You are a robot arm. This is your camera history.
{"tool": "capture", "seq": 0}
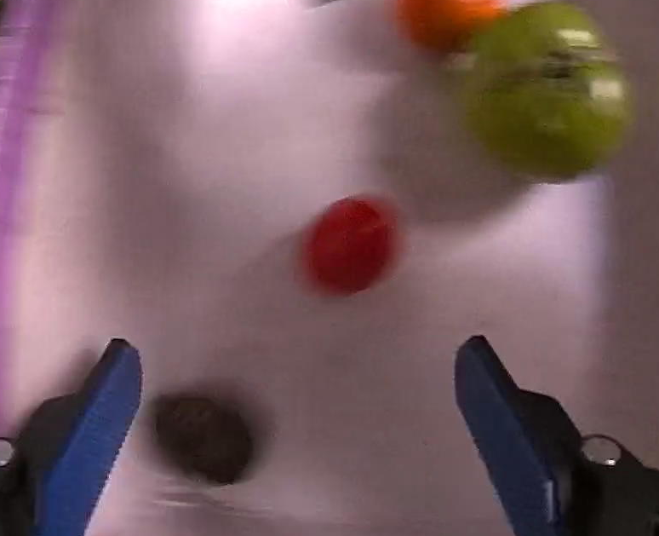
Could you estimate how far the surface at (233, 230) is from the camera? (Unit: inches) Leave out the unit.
7.8
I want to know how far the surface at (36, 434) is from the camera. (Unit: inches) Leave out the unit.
3.0
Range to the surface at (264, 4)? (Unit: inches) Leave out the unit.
8.2
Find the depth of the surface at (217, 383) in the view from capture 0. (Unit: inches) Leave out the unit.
7.5
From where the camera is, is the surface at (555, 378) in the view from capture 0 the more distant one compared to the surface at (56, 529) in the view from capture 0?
Yes
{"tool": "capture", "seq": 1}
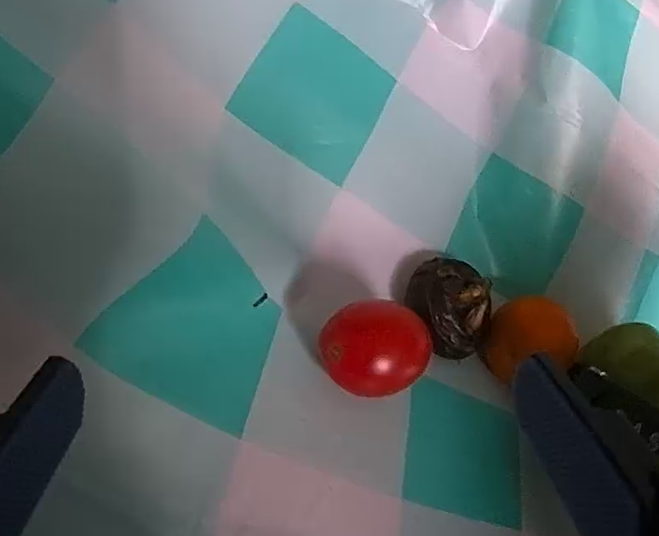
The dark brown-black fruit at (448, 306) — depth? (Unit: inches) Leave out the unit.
7.9
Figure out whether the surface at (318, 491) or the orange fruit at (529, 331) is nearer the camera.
surface at (318, 491)
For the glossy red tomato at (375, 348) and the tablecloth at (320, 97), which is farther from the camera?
tablecloth
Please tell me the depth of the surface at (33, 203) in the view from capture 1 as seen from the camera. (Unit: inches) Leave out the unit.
4.1
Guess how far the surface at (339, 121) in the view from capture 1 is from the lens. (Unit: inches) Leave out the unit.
8.2
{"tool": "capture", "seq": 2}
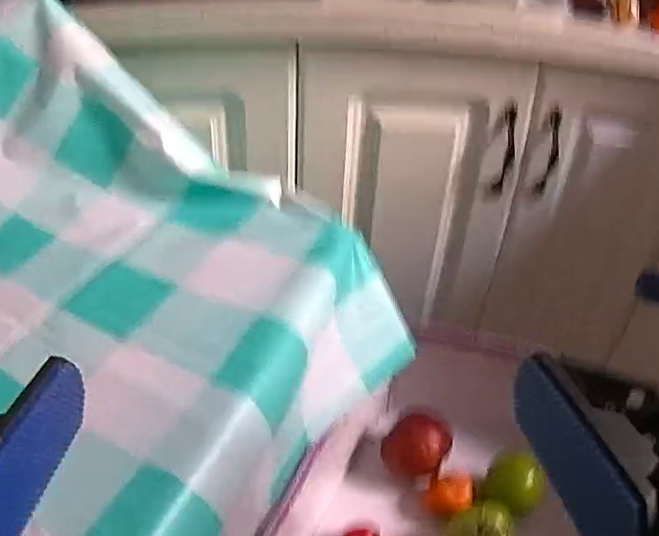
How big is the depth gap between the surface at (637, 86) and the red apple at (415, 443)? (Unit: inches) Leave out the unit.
4.9
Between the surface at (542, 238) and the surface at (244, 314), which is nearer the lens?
surface at (244, 314)
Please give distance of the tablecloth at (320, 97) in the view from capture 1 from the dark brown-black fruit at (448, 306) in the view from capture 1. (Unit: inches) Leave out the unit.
3.8
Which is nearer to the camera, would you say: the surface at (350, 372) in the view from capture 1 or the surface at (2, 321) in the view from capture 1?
surface at (2, 321) in the view from capture 1
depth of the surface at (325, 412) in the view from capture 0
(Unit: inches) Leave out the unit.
7.5
